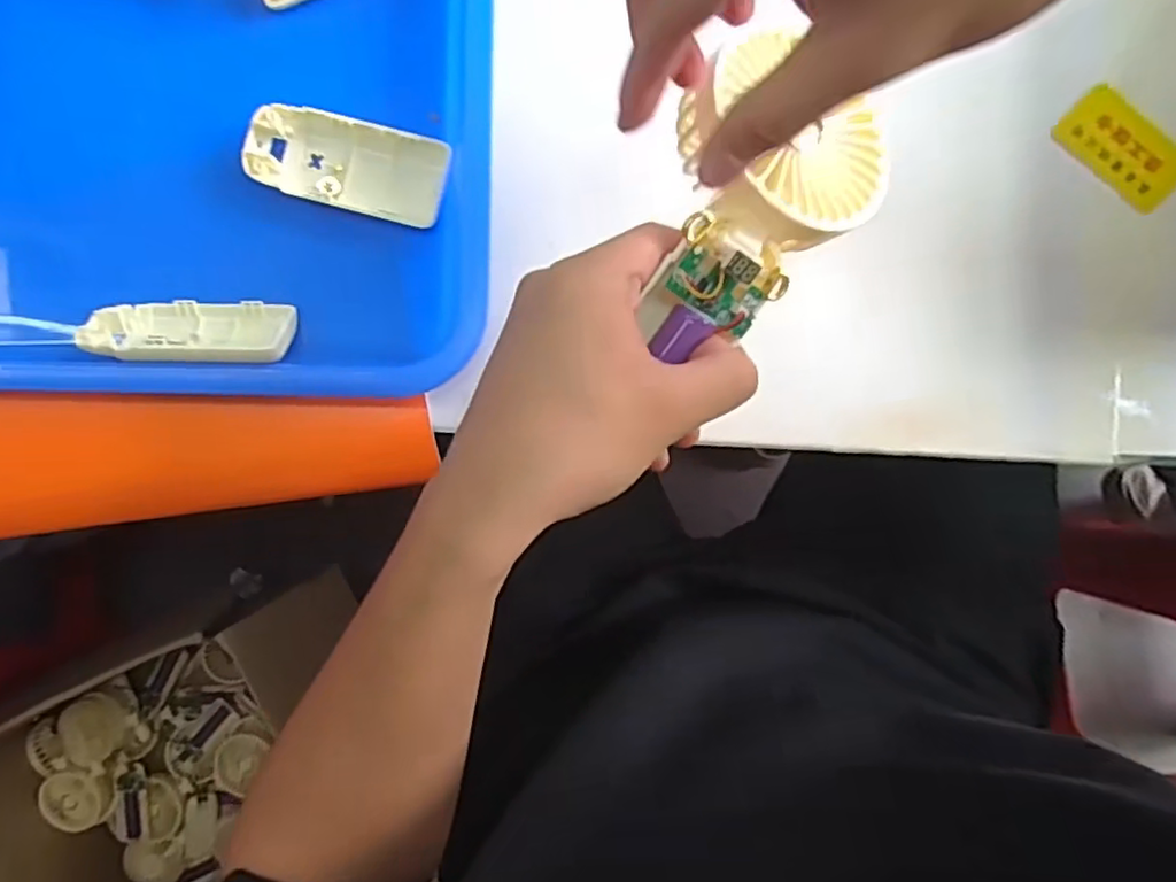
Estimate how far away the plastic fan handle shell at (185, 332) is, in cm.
38.1
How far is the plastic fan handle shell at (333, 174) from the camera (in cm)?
38.8
